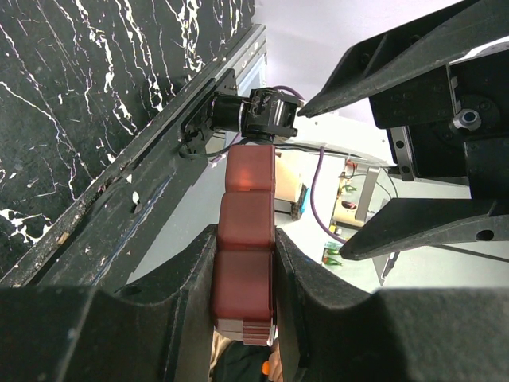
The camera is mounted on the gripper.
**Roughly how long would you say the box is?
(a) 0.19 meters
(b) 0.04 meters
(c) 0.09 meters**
(c) 0.09 meters

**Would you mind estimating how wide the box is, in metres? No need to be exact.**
0.02 meters

